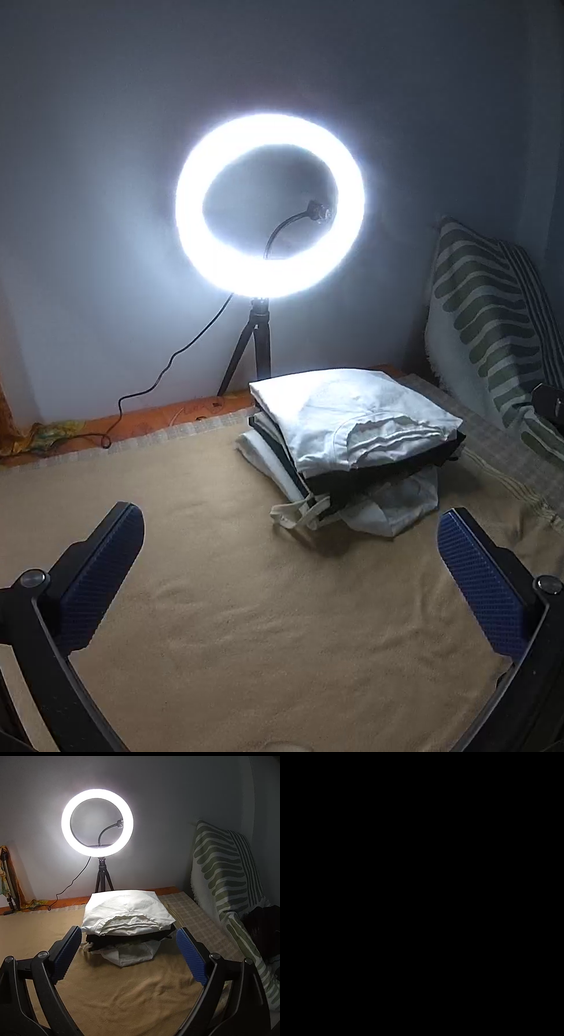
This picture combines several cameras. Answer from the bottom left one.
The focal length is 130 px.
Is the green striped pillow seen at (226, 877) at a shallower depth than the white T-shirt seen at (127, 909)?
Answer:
no
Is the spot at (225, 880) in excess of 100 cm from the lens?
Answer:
no
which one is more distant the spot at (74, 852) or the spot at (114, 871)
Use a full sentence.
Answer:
Given the spot at (74, 852) and the spot at (114, 871), the farther one from the lens is the spot at (114, 871).
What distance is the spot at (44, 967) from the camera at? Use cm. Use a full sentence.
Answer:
The distance between the lens and the spot at (44, 967) is 5.0 cm.
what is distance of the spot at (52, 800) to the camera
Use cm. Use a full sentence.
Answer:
The camera is separated from the spot at (52, 800) by 33.2 cm.
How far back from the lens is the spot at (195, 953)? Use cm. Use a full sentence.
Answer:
Relative to the camera, the spot at (195, 953) sits at a depth of 7.9 cm.
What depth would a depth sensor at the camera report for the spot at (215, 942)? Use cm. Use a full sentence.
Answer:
In this image, the depth of the spot at (215, 942) is roughly 41.9 cm.
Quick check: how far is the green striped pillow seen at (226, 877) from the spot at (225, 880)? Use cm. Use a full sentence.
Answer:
Measured in 3D, the distance from the green striped pillow seen at (226, 877) to the spot at (225, 880) is 2.0 cm.
